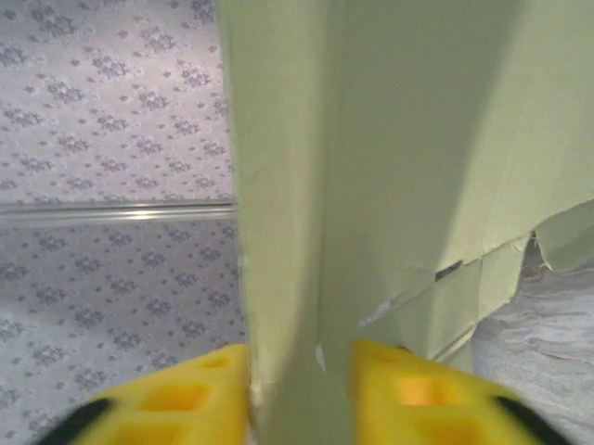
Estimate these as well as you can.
Identify whichever of the spot at pixel (x=193, y=371) and the spot at pixel (x=555, y=413) lies farther from the camera.
the spot at pixel (x=555, y=413)
what depth is the spot at pixel (x=184, y=346) at
0.746 metres
Looking at this photo, what's the depth of the spot at pixel (x=106, y=237)?
0.811 metres
Range to the spot at pixel (x=36, y=147)?
0.644 metres
Tell me the distance between the camera and the spot at pixel (x=219, y=342).
0.775 metres
Please report the distance between the lens and the spot at pixel (x=148, y=312).
0.757 metres
